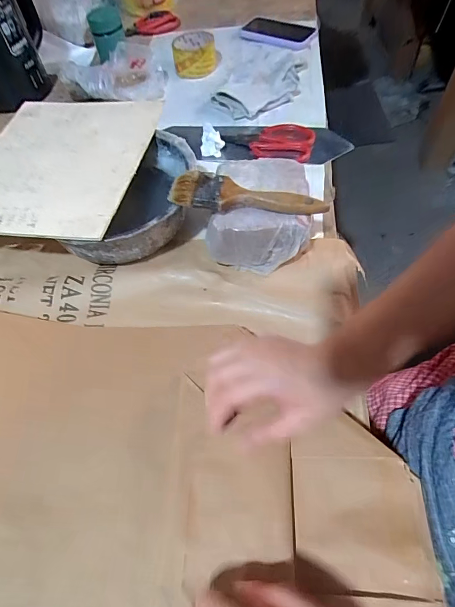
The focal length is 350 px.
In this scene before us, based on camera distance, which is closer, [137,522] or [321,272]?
[137,522]

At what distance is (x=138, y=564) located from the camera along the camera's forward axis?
0.795 ft

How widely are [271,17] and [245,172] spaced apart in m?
0.665

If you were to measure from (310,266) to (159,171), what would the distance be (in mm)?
260

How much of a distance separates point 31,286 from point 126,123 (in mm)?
273

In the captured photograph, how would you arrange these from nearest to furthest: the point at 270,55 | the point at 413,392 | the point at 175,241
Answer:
the point at 413,392, the point at 175,241, the point at 270,55

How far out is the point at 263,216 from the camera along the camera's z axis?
428mm

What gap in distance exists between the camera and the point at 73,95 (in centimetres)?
79.4

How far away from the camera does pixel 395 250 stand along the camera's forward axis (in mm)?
1340

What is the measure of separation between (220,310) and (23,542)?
0.296 m

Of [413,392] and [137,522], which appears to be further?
[413,392]

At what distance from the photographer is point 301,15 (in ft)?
3.048

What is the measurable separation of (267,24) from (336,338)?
2.953ft

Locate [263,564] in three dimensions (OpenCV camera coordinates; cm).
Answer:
(2.5, 18.6, 23.3)

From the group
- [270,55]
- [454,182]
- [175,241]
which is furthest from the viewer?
[454,182]

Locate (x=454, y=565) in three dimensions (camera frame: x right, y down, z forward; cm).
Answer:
(17.0, 19.9, 25.9)

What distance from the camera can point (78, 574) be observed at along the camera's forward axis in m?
0.243

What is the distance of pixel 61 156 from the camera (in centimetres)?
50.0

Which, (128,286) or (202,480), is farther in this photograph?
(128,286)

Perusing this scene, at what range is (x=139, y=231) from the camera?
408 mm

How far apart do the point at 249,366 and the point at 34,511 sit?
21.8 cm

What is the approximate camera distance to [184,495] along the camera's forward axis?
0.265 m

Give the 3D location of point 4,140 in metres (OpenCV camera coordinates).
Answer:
(-0.341, -0.243, 0.540)
